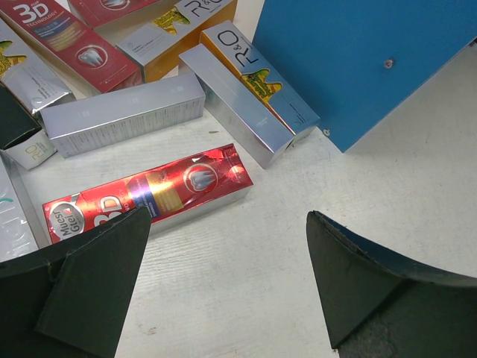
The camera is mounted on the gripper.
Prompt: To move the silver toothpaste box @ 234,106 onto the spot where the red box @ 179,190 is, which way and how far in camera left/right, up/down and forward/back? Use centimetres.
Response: Left: 5.4 centimeters, down: 9.6 centimeters, back: 4.7 centimeters.

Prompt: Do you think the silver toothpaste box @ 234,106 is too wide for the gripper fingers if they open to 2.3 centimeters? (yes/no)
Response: Yes.

